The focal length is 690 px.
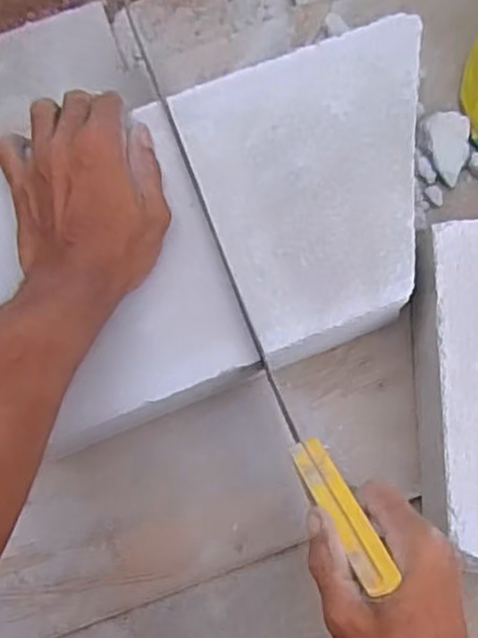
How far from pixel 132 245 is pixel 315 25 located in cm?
28.2

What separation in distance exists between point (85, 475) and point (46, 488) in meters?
0.03

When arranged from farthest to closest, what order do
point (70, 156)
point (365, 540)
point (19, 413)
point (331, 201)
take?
point (331, 201) > point (70, 156) > point (365, 540) > point (19, 413)

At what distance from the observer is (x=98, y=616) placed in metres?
0.52

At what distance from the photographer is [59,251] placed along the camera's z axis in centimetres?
46.0

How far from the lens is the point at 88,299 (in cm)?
42.4

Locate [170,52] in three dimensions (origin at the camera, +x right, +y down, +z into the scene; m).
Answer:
(-0.056, -0.215, 0.648)

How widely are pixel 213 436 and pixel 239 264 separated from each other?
13.5 centimetres

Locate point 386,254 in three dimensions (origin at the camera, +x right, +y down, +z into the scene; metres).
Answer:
(0.104, -0.042, 0.501)

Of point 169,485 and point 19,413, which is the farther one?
point 169,485

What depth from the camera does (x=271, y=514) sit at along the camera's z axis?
0.52 meters

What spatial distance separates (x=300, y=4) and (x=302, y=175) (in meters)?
0.20

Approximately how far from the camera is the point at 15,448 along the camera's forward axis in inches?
13.08

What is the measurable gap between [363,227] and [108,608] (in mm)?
347

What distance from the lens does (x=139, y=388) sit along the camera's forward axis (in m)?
0.48

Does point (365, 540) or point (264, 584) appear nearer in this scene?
point (365, 540)

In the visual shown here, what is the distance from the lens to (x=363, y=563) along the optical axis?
0.37 metres

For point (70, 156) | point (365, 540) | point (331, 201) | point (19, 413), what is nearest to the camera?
point (19, 413)

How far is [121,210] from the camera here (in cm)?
45.8

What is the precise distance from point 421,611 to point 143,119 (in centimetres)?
37.9

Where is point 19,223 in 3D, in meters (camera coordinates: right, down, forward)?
(-0.145, -0.058, 0.494)

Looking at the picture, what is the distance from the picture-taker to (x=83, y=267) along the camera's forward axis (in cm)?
44.5
